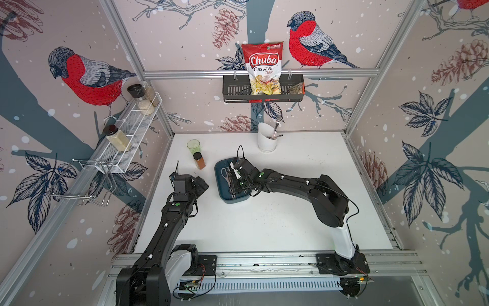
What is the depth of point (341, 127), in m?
1.249
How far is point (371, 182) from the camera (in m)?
1.035
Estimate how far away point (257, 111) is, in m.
1.175
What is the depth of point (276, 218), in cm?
87.0
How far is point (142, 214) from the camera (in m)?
0.940
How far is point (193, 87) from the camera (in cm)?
103.6
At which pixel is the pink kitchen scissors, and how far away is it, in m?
(225, 171), 1.017 m
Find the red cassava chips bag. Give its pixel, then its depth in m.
(263, 67), 0.834 m
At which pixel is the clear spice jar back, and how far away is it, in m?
(150, 93), 0.865 m
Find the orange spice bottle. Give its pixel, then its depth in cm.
(199, 160), 100.3 cm
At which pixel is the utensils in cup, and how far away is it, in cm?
(273, 136), 108.9 cm
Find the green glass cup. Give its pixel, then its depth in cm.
(194, 145), 111.6 cm
